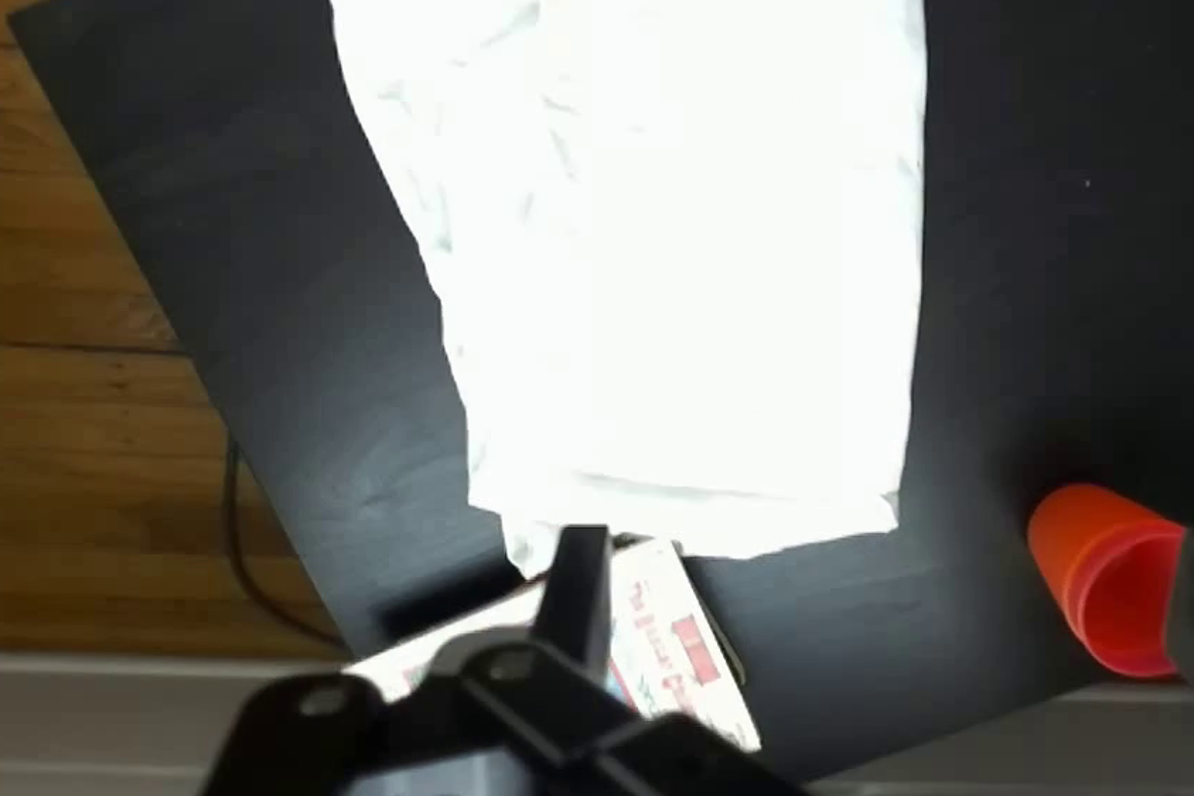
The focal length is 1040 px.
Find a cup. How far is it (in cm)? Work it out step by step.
Position in the image: (1085, 567)
Endpoints: (1096, 661), (1109, 490)
Span in the image = √((1109 − 1096)² + (661 − 490)²) = 171 px
Physical span ≈ 9.3 cm
Depth = focal length × physical span ÷ span in the image = 1040 × 9.3 ÷ 171 = 56.6 cm
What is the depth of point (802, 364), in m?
0.538
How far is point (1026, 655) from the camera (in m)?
0.634
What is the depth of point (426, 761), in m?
0.110
